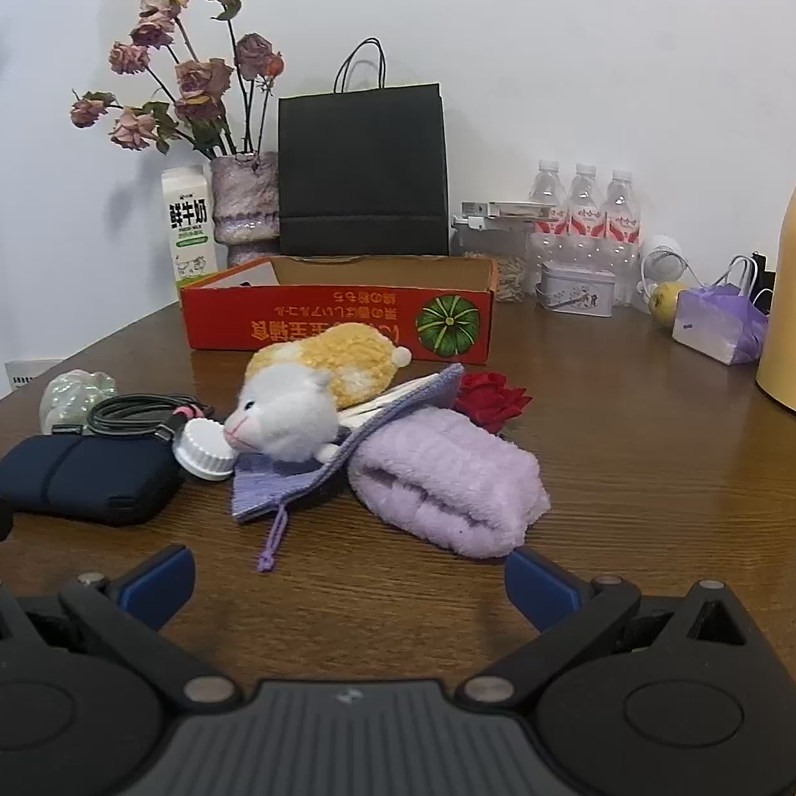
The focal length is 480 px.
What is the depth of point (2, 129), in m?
0.77
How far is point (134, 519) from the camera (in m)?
0.24
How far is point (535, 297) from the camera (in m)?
0.68
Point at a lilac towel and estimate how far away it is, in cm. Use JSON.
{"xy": [447, 479], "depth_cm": 21.1}
